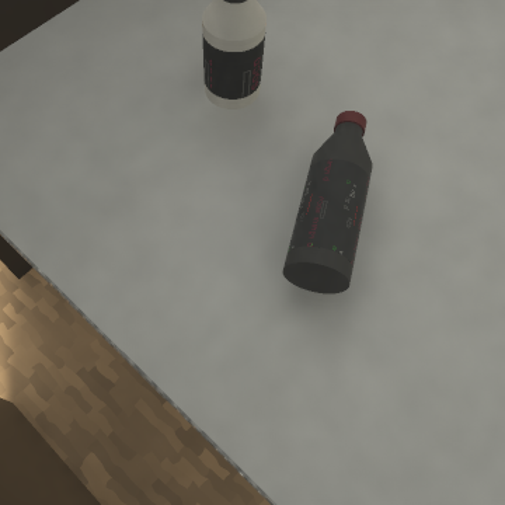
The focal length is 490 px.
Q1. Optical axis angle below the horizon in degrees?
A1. 64

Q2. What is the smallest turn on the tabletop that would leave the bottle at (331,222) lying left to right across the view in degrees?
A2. 75

